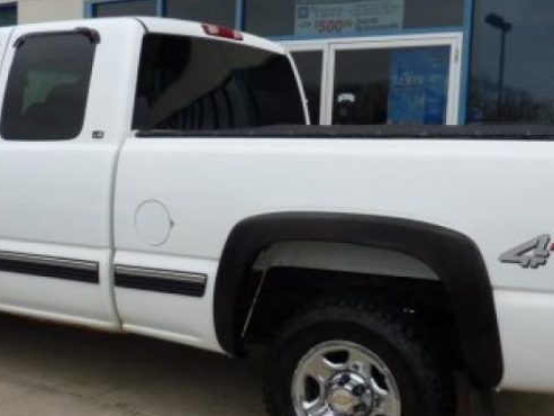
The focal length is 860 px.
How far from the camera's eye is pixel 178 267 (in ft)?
12.3

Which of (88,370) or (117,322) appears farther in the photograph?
(88,370)

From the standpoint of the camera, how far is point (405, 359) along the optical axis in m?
3.26

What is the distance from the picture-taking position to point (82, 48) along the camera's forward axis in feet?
14.1

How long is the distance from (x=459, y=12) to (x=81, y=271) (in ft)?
19.1

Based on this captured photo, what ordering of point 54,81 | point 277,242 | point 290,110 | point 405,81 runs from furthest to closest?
1. point 405,81
2. point 290,110
3. point 54,81
4. point 277,242

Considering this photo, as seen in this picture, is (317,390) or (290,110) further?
(290,110)

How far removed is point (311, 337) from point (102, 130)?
1.43m

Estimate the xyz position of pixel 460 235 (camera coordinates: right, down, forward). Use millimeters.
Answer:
(655, 100, 3094)

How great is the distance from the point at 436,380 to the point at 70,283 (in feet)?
6.09

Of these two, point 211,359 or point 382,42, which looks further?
point 382,42

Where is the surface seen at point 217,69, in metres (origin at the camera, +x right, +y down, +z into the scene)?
(-0.32, -0.75, 4.66)

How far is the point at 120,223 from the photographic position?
3919mm

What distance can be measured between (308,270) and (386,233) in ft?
2.19

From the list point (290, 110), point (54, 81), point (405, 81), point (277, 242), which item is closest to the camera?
point (277, 242)

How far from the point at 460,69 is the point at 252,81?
13.9 ft

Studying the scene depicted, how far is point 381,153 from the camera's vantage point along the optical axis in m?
3.27

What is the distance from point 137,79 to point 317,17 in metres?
5.75

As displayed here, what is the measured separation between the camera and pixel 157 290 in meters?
3.83

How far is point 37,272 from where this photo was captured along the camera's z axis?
4234 mm

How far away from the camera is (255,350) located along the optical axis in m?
5.69

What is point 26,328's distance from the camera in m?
5.98

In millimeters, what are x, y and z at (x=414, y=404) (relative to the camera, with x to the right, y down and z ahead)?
(523, 749, 3251)
